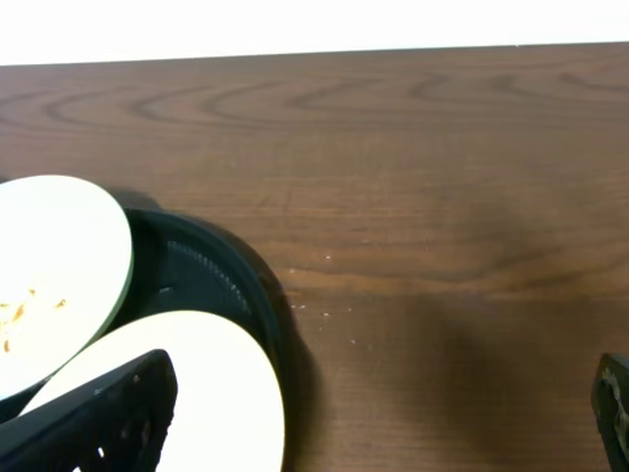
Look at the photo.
1. How far ahead of the fingertips, along the approach axis, is the round tray seen at (197, 278) in cm?
22 cm.
2. Please report the up or down distance, in the wrist camera image, between the gripper's pointing line and the yellow plate seen at (186, 393). I need it in cm.
Moving 13 cm down aligns it.
3. Horizontally speaking, is the yellow plate seen at (186, 393) right of the tool tip? Return a boolean.
False
4. Is the back plate seen at (36, 282) left or right of the robot hand?
Left.
